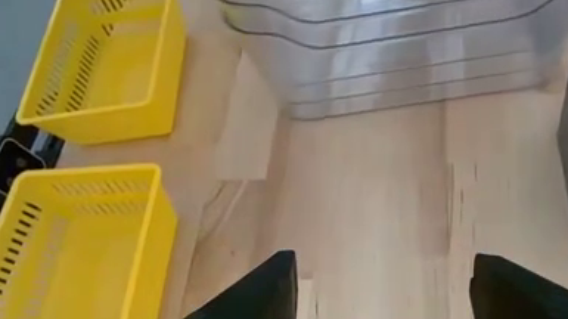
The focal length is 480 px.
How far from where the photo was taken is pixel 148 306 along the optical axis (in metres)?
0.323

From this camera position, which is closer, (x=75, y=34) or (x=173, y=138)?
(x=173, y=138)

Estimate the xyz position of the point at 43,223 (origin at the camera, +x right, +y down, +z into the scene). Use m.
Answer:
(-0.176, 0.048, 0.376)

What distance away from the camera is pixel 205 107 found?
1.414ft

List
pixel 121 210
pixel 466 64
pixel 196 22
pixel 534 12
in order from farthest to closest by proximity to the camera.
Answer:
pixel 196 22 > pixel 121 210 > pixel 466 64 > pixel 534 12

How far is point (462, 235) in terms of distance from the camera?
307mm

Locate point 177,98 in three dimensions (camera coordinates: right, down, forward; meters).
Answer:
(-0.092, -0.054, 0.445)

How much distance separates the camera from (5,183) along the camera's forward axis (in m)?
0.396

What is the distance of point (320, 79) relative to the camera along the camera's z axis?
1.150ft

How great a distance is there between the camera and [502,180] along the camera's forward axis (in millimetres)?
320

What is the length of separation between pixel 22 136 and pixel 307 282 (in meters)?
0.268

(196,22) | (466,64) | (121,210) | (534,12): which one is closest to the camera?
(534,12)

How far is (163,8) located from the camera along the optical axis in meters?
0.486

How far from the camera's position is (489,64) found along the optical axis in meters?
0.329

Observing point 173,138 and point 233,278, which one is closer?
point 233,278

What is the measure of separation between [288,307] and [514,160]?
28.8 centimetres

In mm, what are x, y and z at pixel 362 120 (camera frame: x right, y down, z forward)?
(64, -31, 381)

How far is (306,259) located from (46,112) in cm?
26.3

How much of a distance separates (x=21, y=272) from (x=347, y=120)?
0.857 ft

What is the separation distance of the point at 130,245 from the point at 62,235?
5.7cm

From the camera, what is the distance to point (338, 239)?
0.331 meters

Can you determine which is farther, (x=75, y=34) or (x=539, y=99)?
(x=75, y=34)

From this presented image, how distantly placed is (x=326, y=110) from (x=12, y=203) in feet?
0.768
